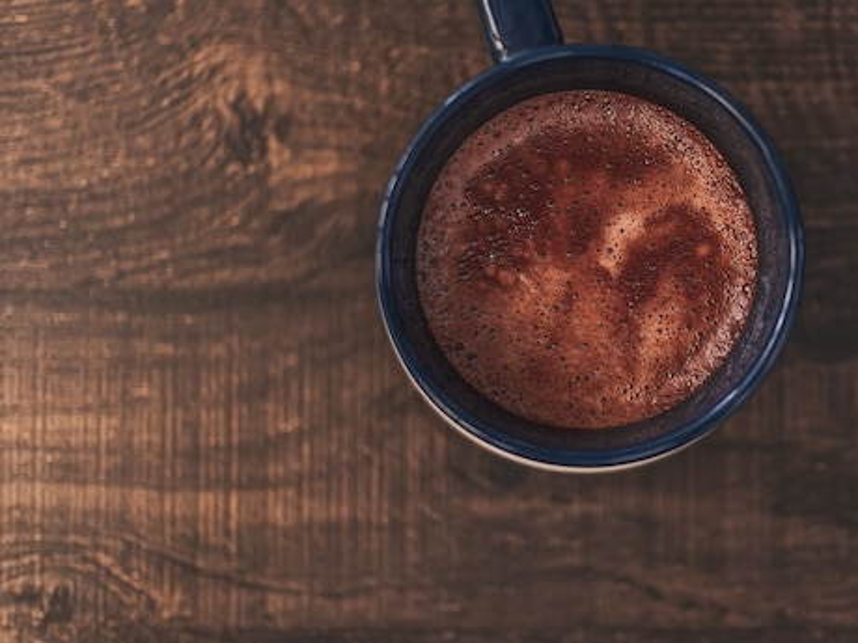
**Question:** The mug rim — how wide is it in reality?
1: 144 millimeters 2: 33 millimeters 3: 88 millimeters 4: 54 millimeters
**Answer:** 3: 88 millimeters

